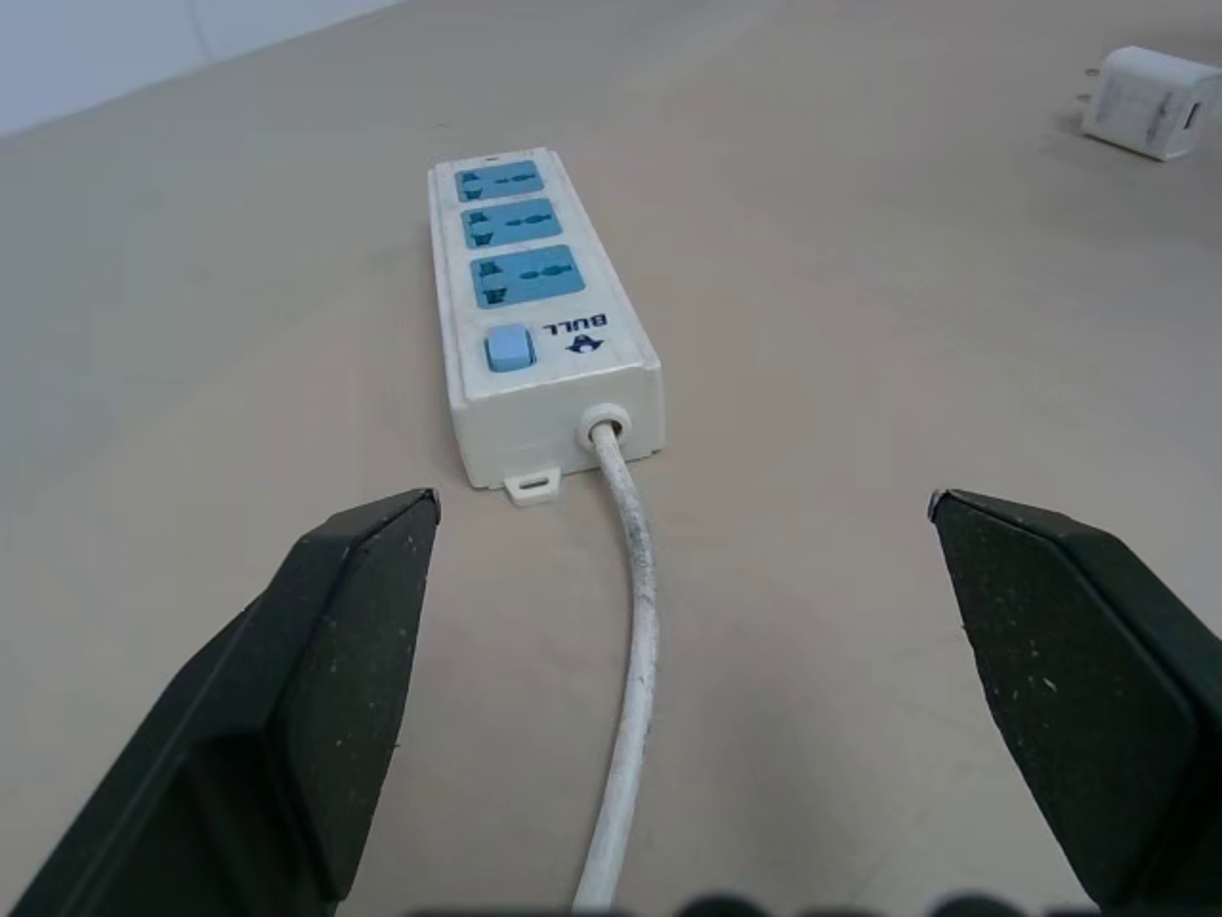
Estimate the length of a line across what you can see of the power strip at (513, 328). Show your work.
Actual size ≈ 5.2 cm
Opposite edges: (444, 339), (633, 311)
Size in the image = √((633 − 444)² + (339 − 311)²) = 191 px
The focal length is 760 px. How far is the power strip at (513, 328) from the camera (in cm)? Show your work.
Distance = focal length × actual size / size in the image = 760 × 5.2 / 191 = 20.7 cm
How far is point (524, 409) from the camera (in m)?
0.190
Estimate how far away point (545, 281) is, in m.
0.222
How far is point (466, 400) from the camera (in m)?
0.185
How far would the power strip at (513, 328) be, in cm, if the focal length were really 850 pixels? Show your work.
Distance = focal length × actual size / size in the image = 850 × 5.2 / 191 = 23.1 cm
